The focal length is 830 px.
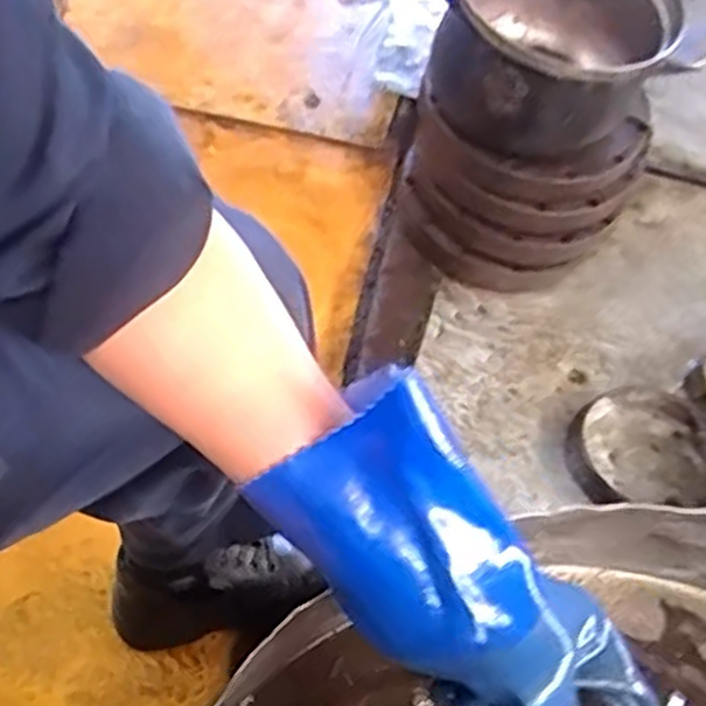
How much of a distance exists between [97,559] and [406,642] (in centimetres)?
54.2

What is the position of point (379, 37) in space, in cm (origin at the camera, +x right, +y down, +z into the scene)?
(2.1, -42.7, 133.3)

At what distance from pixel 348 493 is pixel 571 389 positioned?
719 millimetres

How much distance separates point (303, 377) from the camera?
14.40 inches

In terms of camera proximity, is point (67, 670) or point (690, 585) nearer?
point (690, 585)

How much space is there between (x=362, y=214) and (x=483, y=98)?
0.902 ft

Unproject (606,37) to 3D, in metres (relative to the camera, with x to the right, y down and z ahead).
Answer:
(0.252, -0.314, 1.039)

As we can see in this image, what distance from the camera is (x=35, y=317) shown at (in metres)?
0.371

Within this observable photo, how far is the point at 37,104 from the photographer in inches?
11.65

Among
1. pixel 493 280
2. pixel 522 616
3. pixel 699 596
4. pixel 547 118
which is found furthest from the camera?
pixel 493 280

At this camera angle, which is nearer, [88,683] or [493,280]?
[88,683]

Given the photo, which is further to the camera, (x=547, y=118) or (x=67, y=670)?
(x=547, y=118)

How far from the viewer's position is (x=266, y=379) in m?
0.361

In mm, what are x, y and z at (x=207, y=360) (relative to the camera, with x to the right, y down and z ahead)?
(-64, 4, 359)

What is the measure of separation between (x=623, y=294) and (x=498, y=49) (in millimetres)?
389

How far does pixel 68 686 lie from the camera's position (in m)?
0.723

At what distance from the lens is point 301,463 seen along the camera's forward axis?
354 mm

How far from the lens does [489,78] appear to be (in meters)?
0.916

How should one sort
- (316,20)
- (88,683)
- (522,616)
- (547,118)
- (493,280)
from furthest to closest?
(316,20), (493,280), (547,118), (88,683), (522,616)

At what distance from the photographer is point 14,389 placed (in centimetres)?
40.2

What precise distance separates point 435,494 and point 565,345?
0.760 meters

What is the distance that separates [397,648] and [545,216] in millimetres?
736

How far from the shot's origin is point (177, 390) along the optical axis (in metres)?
0.362
